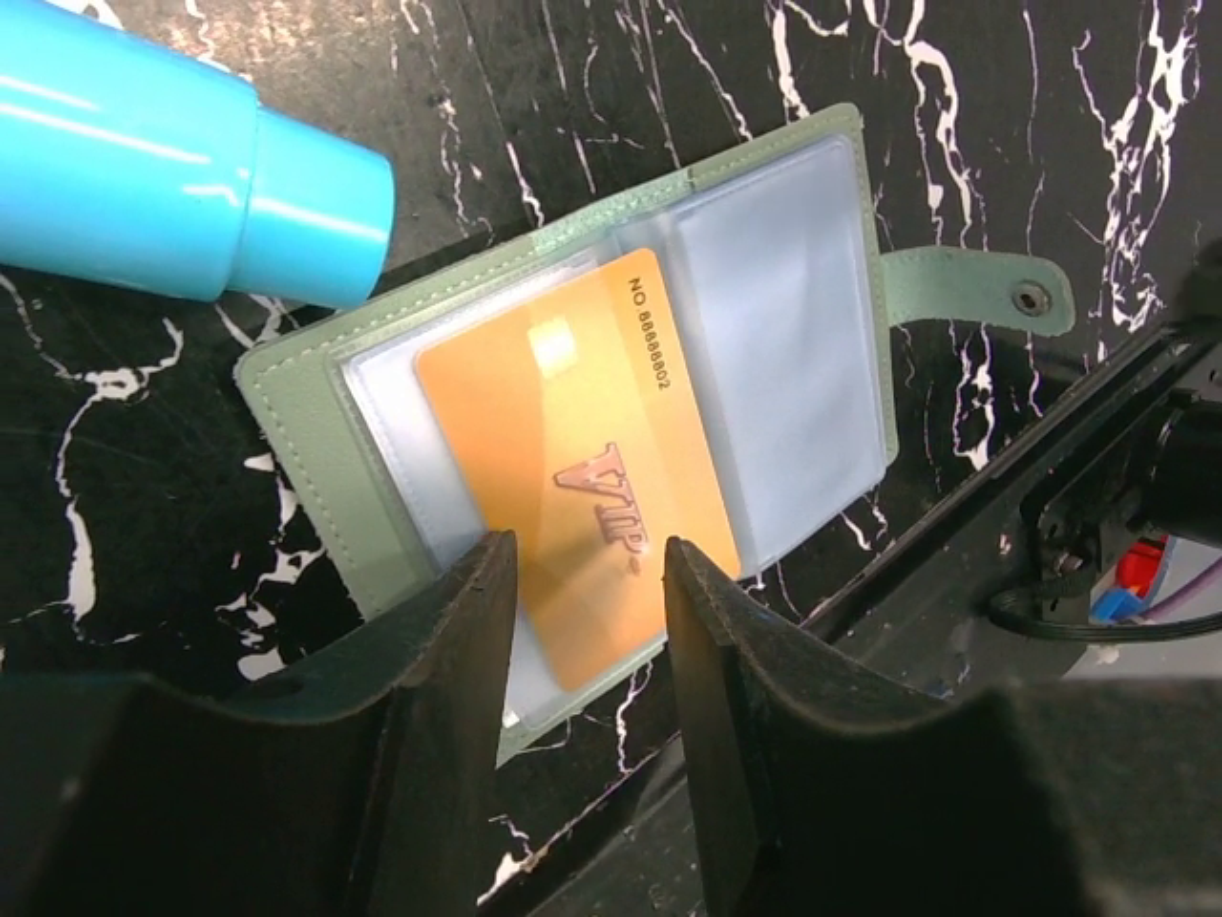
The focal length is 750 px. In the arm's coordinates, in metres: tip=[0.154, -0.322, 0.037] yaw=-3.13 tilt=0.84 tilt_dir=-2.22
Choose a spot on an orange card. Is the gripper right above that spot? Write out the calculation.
Orange card: pixel (573, 461)
Going straight down, the gripper lands at: (558, 540)
Error right in the picture ≈ 0.003 m
Error up in the picture ≈ 0.017 m
Picture right, in the arm's axes = (cos(yaw), sin(yaw)) = (cos(-3.13), sin(-3.13)) = (-1.000, -0.012)
Picture up, in the arm's axes = (-sin(yaw), cos(yaw)) = (0.012, -1.000)
Move = error right * picture right + error up * picture up = 0.003 * (-1.000, -0.012) + 0.017 * (0.012, -1.000) = (-0.003, -0.017) m
New position = tip + move = (0.154, -0.322) + (-0.003, -0.017) = (0.151, -0.339) m
Length of the move = sqrt((-0.003)^2 + (-0.017)^2) = 0.017 m
Lined up (within 0.02 m)? 0.017 < 0.02, so yes
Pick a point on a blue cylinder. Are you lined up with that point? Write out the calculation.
Blue cylinder: pixel (170, 172)
Going straight down, the gripper lands at: (558, 540)
Error right in the picture ≈ -0.067 m
Error up in the picture ≈ 0.066 m
Picture right, in the arm's axes = (cos(yaw), sin(yaw)) = (cos(-3.13), sin(-3.13)) = (-1.000, -0.012)
Picture up, in the arm's axes = (-sin(yaw), cos(yaw)) = (0.012, -1.000)
Move = error right * picture right + error up * picture up = -0.067 * (-1.000, -0.012) + 0.066 * (0.012, -1.000) = (0.068, -0.065) m
New position = tip + move = (0.154, -0.322) + (0.068, -0.065) = (0.222, -0.387) m
Length of the move = sqrt(0.068^2 + (-0.065)^2) = 0.094 m
Lined up (within 0.02 m)? 0.094 >= 0.02, so no
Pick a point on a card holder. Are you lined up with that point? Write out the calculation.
Card holder: pixel (783, 323)
Going straight down, the gripper lands at: (558, 540)
Error right in the picture ≈ 0.062 m
Error up in the picture ≈ 0.044 m
Picture right, in the arm's axes = (cos(yaw), sin(yaw)) = (cos(-3.13), sin(-3.13)) = (-1.000, -0.012)
Picture up, in the arm's axes = (-sin(yaw), cos(yaw)) = (0.012, -1.000)
Move = error right * picture right + error up * picture up = 0.062 * (-1.000, -0.012) + 0.044 * (0.012, -1.000) = (-0.061, -0.045) m
New position = tip + move = (0.154, -0.322) + (-0.061, -0.045) = (0.093, -0.367) m
Length of the move = sqrt((-0.061)^2 + (-0.045)^2) = 0.076 m
Lined up (within 0.02 m)? 0.076 >= 0.02, so no
